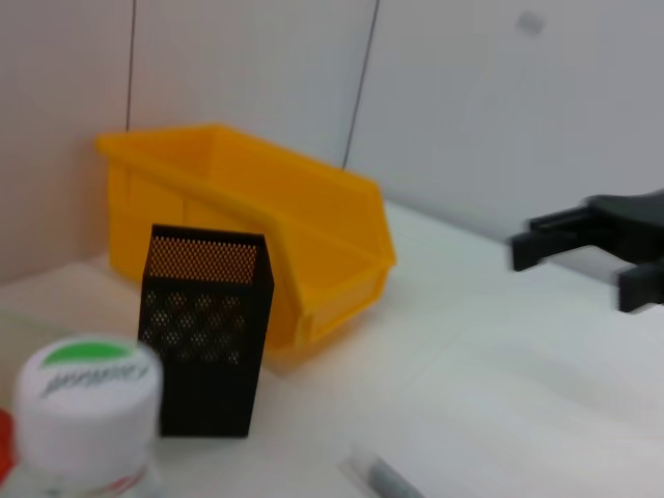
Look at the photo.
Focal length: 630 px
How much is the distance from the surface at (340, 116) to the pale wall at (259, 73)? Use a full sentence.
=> The actual distance between the surface at (340, 116) and the pale wall at (259, 73) is close to 206 millimetres.
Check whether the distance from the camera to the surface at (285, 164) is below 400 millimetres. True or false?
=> False
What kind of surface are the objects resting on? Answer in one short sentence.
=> They are resting on a flat white surface.
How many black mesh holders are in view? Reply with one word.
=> One
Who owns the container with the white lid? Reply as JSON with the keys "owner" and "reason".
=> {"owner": null, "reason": "The photo can't show who owns it, so I can't tell."}
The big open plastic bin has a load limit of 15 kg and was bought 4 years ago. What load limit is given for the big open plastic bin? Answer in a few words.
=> 15 kg
